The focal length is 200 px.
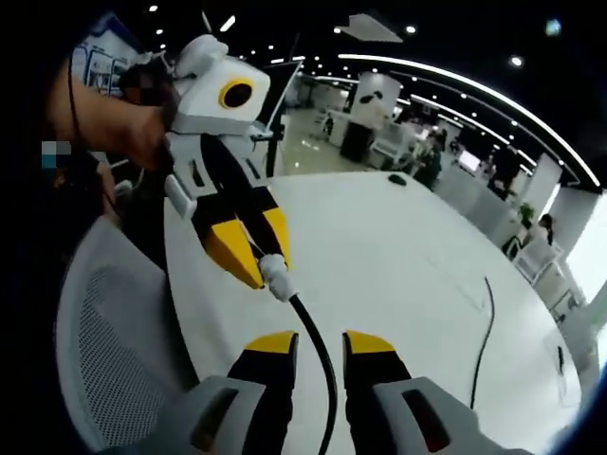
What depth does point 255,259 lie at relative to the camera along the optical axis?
0.419ft

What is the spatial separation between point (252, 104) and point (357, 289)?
1.101 ft

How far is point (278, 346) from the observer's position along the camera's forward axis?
8.3 cm

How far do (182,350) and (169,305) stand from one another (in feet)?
0.265

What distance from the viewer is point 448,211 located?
2.719 ft

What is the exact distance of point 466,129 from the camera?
7.369 feet

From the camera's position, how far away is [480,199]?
2.126 m

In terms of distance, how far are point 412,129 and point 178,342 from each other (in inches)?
122.14

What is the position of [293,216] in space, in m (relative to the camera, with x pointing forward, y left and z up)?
(0.493, 0.045, 0.046)

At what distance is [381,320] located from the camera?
1.037 feet

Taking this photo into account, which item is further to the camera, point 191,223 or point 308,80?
point 308,80

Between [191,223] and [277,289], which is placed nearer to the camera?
[277,289]

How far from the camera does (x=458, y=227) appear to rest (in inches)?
28.66

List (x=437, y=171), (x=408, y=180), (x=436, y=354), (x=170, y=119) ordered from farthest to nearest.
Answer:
1. (x=437, y=171)
2. (x=408, y=180)
3. (x=436, y=354)
4. (x=170, y=119)

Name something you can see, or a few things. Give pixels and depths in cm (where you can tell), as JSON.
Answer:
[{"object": "cable", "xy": [319, 343]}, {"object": "gland", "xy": [273, 275], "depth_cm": 12.5}]

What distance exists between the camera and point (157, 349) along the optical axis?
0.589 ft

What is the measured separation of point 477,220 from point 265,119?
308.4 centimetres

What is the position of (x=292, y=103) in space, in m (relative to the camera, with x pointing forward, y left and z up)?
(4.693, 0.534, 3.653)
